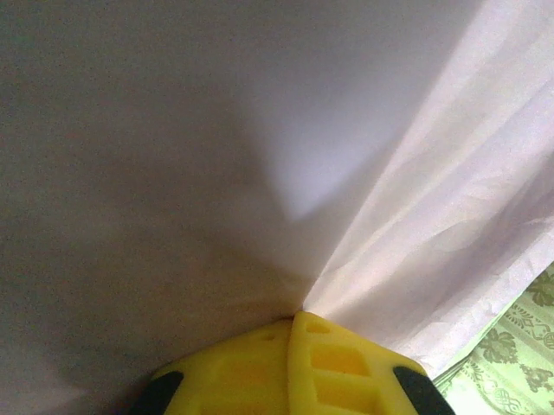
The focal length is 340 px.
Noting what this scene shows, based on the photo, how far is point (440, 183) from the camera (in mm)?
101

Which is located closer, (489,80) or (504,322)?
(489,80)

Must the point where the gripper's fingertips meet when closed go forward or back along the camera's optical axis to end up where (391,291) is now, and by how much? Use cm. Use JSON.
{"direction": "forward", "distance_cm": 3.0}

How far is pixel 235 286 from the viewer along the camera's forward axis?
0.228 feet

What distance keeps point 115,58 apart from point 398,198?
0.075 m

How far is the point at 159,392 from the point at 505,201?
144 mm

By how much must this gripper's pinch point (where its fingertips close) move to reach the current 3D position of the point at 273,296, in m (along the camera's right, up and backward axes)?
(-0.003, 0.013, 0.014)

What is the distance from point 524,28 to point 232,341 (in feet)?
0.342

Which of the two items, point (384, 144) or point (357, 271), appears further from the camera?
point (357, 271)

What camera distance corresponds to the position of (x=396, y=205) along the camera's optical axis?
92 mm

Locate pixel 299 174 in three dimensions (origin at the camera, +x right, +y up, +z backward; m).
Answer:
(0.004, 0.006, -0.063)

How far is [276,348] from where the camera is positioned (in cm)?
7.2

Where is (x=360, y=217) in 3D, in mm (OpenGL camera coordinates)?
(20, -2, -85)

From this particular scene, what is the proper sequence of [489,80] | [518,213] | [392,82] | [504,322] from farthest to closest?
1. [504,322]
2. [518,213]
3. [489,80]
4. [392,82]

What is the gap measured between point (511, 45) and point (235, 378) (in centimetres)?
10.1

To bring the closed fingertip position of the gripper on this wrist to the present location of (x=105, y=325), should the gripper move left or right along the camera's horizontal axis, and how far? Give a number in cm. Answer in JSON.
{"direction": "left", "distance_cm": 3.1}

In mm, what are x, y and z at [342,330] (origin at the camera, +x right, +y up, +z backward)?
(15, -29, -80)

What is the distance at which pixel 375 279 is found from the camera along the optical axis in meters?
0.111

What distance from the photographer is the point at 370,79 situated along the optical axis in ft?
0.197

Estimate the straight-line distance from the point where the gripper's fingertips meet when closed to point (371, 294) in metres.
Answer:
0.037

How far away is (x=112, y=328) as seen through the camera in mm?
57

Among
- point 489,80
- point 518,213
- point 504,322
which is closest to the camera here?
point 489,80

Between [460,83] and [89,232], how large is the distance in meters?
0.083

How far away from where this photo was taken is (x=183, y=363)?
2.66 inches

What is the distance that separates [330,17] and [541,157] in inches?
5.21

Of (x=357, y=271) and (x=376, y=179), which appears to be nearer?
(x=376, y=179)

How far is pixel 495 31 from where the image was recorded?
0.077 metres
